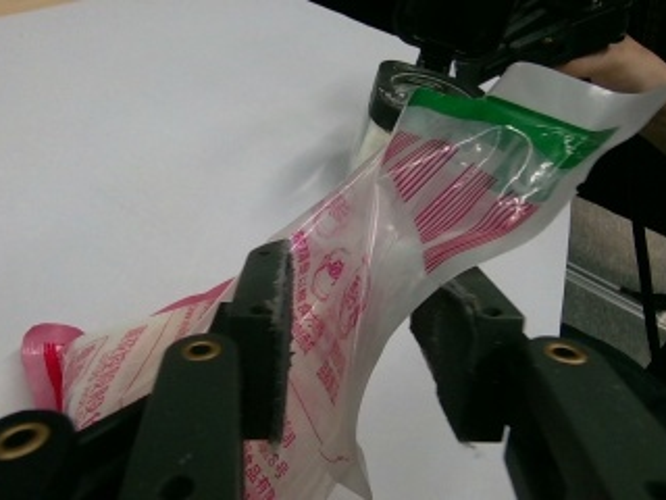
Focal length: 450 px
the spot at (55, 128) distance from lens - 297 millimetres
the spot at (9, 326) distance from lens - 194 millimetres
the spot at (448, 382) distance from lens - 85 millimetres
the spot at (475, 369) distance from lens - 77 millimetres
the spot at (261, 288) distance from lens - 81 millimetres
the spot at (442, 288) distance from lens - 88 millimetres
